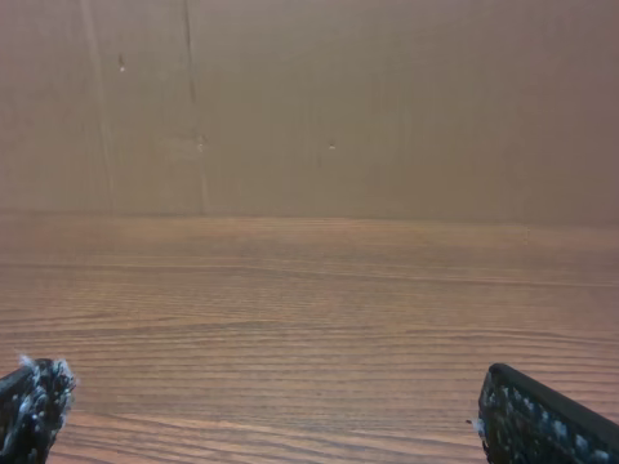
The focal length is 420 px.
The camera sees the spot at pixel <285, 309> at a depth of 0.43m.
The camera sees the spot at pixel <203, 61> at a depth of 0.55m.
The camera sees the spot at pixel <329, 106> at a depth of 0.57m.
